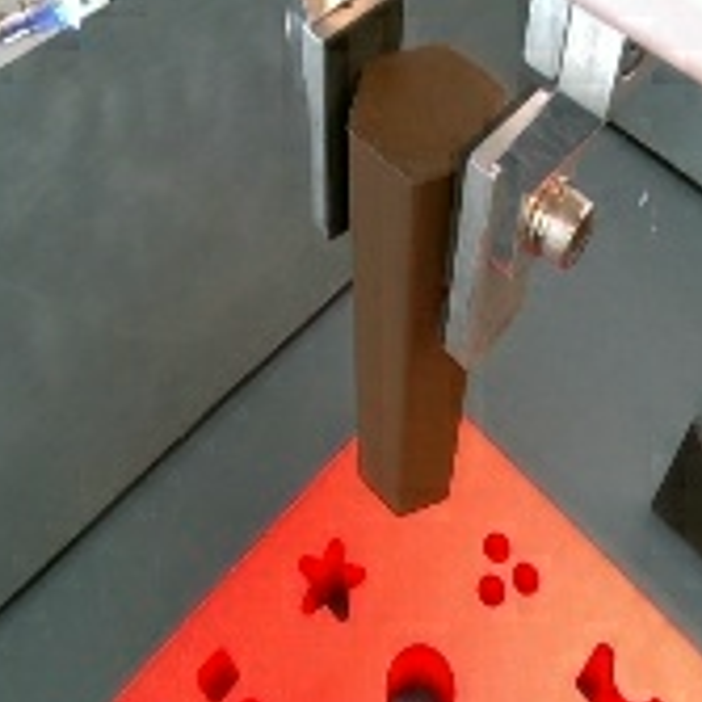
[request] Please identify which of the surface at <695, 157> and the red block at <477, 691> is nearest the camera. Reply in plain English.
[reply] the red block at <477, 691>
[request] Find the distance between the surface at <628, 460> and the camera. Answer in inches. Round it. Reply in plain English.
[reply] About 17 in from the camera.
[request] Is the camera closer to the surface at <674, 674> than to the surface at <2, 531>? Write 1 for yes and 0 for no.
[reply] 1
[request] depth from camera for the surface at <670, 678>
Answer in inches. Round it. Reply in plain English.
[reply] It's roughly 13 in from the lens.
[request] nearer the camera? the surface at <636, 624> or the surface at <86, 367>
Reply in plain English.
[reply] The nearer one is the surface at <636, 624>.
